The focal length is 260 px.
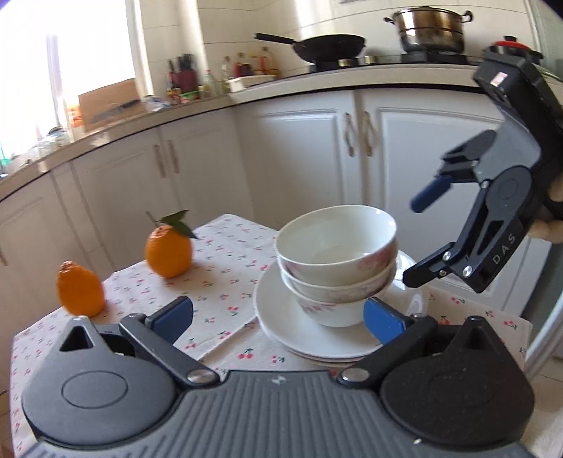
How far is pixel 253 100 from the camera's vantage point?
949 mm

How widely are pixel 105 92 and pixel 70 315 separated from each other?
127.6 cm

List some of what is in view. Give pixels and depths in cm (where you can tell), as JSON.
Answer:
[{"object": "black wok", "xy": [330, 45], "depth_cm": 78.2}, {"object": "steel pot", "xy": [431, 30]}]

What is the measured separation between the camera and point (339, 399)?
1.87 inches

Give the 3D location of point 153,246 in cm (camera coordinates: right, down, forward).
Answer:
(-18.9, 1.5, 36.6)

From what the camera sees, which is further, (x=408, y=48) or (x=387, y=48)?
(x=387, y=48)

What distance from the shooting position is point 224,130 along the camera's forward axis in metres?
1.117

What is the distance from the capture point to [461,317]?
0.233 m

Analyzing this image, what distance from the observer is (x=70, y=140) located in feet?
3.087

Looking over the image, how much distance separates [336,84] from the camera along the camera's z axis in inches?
26.54

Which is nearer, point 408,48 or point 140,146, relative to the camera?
point 408,48

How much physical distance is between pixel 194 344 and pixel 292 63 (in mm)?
1531

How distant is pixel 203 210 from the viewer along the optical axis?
1166mm

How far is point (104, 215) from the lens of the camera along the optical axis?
33.26 inches

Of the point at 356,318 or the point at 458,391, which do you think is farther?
the point at 356,318

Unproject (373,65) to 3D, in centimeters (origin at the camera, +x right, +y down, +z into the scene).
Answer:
(25.5, -46.4, 56.6)

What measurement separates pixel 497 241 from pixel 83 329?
0.665 feet

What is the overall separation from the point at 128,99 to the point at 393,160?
1.316m
